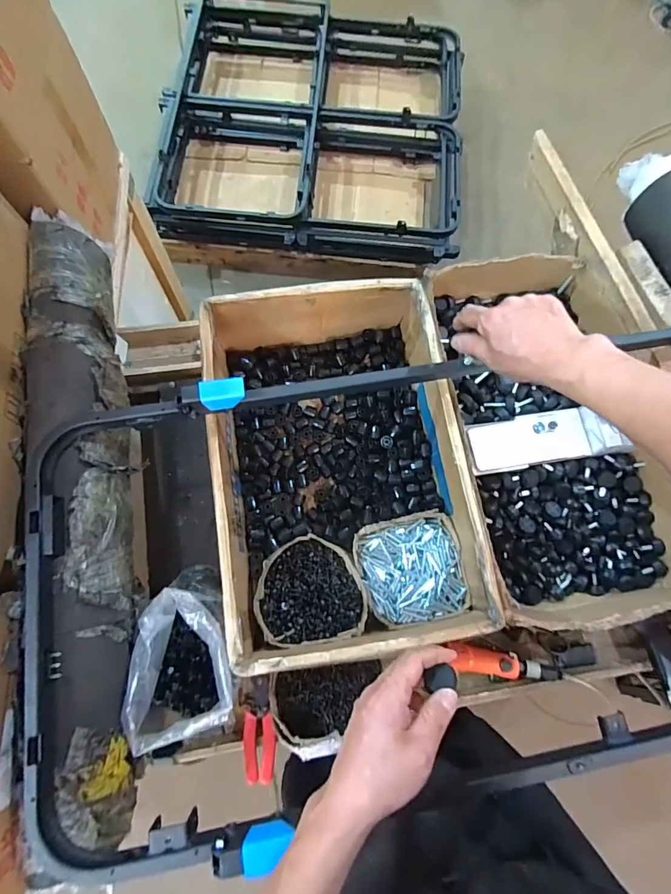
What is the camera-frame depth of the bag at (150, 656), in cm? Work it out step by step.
Edge pixels: (165, 587), (186, 743)
Real size across the line of sight ≈ 21.4 cm
Apparent size = √((186 - 165)² + (743 - 587)²) = 157 px
Focal length ≈ 440 px
Depth = focal length × real size / apparent size = 440 × 21.4 / 157 = 60.0 cm
